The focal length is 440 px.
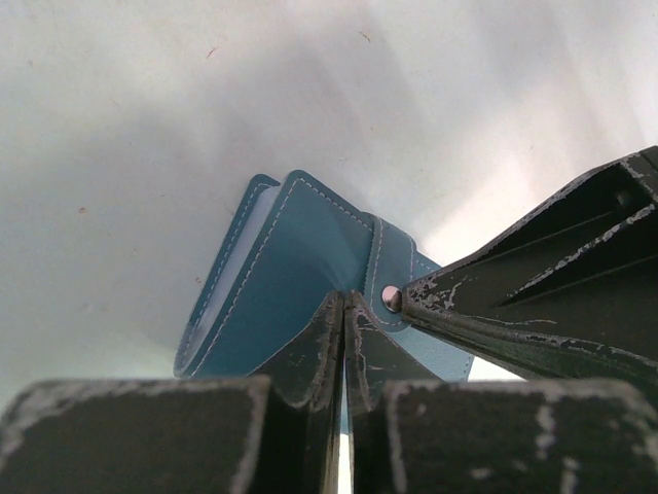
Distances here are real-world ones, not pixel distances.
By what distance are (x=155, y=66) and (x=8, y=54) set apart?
39mm

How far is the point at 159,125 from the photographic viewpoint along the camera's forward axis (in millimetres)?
148

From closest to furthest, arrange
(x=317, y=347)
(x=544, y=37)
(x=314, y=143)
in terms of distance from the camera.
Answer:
(x=317, y=347), (x=314, y=143), (x=544, y=37)

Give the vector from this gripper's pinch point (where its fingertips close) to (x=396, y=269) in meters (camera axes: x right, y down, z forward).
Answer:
(0.020, -0.010, 0.011)

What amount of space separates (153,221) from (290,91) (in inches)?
2.85

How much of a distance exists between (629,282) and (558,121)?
0.186 meters

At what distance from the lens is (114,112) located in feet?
0.464

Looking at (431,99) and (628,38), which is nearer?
(431,99)

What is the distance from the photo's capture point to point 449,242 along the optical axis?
211 millimetres

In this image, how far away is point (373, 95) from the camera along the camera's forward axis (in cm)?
19.3

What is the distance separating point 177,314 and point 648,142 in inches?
13.82

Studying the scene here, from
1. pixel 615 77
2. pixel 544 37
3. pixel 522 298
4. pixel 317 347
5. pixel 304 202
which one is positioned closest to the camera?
pixel 317 347

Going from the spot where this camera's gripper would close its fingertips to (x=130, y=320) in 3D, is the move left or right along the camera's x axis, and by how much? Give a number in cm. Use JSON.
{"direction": "left", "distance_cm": 6.7}

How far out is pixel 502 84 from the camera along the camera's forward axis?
0.777ft

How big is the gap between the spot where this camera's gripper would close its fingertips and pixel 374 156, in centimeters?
7.3

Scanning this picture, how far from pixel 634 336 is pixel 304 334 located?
0.076 m

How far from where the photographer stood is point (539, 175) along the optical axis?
9.82 inches

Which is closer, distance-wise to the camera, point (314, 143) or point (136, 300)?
point (136, 300)

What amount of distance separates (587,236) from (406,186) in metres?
0.088

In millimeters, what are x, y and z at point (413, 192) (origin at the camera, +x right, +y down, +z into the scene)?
(39, -25, 201)

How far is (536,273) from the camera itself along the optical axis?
126mm

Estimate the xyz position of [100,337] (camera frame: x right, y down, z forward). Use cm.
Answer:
(-6.9, 2.7, 13.6)

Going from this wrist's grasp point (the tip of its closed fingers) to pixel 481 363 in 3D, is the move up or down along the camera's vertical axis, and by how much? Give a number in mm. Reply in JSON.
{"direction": "down", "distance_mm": 40}

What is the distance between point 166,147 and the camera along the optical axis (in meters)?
0.149

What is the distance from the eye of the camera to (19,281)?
12.7 centimetres

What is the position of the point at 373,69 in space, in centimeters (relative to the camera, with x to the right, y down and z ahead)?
(2.0, -7.8, 19.3)

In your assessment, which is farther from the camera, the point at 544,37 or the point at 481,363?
the point at 544,37
